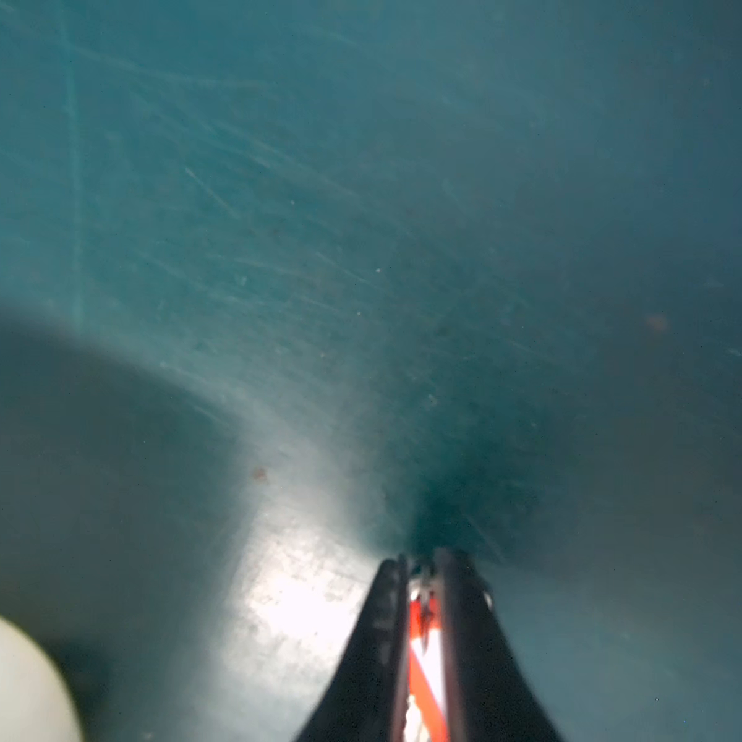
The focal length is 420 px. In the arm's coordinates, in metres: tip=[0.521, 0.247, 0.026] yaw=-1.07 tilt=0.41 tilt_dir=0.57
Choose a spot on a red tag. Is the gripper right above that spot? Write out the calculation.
Red tag: at (423, 641)
Where the gripper would land: (433, 587)
Error right in the picture ≈ -0.002 m
Error up in the picture ≈ -0.007 m
Picture right, in the arm's axes = (cos(yaw), sin(yaw)) = (cos(-1.07), sin(-1.07)) = (0.480, -0.877)
Picture up, in the arm's axes = (-sin(yaw), cos(yaw)) = (0.877, 0.480)
Move = error right × picture right + error up × picture up = -0.002 × (0.480, -0.877) + (-0.007) × (0.877, 0.480) = (-0.007, -0.002) m
Goal = tip + move = (0.521, 0.247) + (-0.007, -0.002) = (0.514, 0.245) m
Length of the move = √((-0.007)² + (-0.002)²) = 0.007 m
Lined up (within 0.02 m)? 0.007 < 0.02, so yes
